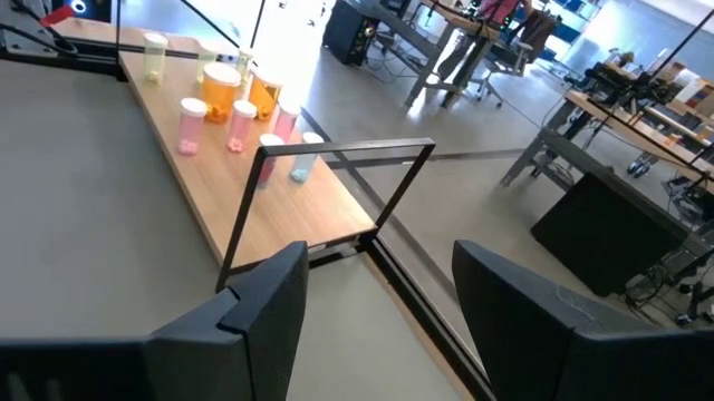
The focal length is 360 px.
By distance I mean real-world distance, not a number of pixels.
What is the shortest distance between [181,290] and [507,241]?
7.401 ft

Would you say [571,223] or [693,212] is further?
[693,212]

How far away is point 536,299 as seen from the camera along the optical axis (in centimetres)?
6.9

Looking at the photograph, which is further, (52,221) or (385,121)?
(385,121)

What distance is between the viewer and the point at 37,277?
299 millimetres

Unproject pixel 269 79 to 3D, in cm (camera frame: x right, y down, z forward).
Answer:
(-11.6, -16.0, 48.9)

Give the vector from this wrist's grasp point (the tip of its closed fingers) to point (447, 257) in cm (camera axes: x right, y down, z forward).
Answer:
(48.5, 30.0, 184.0)

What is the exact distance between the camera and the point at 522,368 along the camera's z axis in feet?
0.23

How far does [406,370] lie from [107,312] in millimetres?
283

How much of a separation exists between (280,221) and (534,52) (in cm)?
406.3

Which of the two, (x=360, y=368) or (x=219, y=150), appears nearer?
(x=360, y=368)

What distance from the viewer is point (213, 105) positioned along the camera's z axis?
0.47 m

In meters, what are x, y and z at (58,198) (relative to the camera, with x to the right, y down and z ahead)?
(-0.295, 0.000, 0.358)

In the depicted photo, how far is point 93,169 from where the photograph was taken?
401mm

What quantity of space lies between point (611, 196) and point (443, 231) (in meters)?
1.00

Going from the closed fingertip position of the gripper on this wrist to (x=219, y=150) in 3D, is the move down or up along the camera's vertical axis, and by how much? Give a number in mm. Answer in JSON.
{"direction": "up", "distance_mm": 76}

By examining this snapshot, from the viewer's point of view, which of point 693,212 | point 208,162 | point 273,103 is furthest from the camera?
point 693,212

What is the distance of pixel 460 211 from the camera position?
2348 mm

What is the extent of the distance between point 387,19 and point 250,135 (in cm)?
328.9

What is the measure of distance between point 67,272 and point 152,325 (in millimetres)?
88

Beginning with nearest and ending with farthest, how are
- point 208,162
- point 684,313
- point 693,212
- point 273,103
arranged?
point 208,162, point 273,103, point 684,313, point 693,212

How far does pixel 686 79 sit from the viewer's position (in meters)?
2.50

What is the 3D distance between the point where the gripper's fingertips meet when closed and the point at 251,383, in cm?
5.6

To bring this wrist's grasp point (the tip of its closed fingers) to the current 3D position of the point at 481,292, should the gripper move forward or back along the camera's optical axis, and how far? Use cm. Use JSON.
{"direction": "back", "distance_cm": 2.2}

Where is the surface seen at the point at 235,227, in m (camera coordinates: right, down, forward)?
(-0.096, 0.024, 0.294)

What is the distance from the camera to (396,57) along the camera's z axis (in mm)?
3746

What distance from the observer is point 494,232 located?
2311mm
